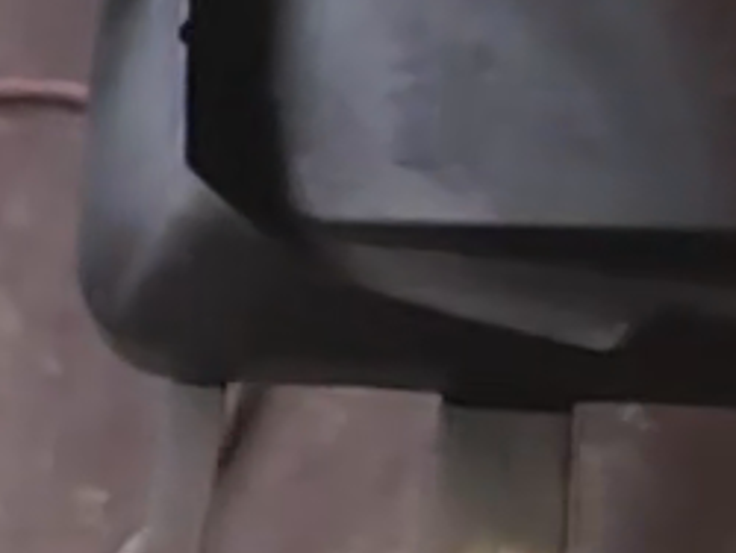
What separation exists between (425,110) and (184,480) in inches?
16.45

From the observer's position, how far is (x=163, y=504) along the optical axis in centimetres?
100.4

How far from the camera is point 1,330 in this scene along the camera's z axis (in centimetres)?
104.1

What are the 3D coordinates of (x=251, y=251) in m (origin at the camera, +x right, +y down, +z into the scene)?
(-0.044, -0.009, 0.631)

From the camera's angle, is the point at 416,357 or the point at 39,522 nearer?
the point at 416,357

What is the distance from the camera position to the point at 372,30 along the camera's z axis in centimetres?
67.7

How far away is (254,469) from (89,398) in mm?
109

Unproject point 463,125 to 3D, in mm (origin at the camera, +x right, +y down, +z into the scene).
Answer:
(37, -59, 651)

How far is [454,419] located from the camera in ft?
2.16

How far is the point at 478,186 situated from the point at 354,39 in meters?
0.08

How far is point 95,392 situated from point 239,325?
15.78 inches

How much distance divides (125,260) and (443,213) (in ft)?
0.41

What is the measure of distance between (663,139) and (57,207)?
536mm

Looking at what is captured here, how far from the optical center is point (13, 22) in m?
1.12

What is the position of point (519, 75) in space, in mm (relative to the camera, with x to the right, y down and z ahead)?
(58, -77, 643)

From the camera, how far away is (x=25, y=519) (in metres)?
1.00

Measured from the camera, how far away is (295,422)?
101.7 centimetres

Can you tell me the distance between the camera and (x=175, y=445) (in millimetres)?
1008

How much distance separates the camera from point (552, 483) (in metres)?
0.65
